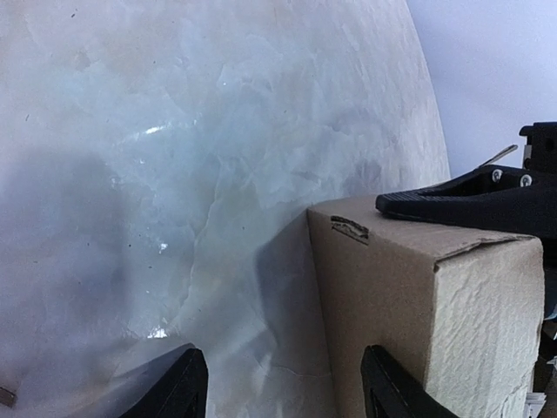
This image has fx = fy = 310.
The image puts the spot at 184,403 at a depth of 7.2cm.
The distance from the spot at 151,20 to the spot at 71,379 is 11.5cm.
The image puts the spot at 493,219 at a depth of 8.1cm.
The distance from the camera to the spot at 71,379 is 6.3cm.
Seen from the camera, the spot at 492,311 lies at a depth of 6.4cm.
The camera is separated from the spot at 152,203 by 8.8cm.
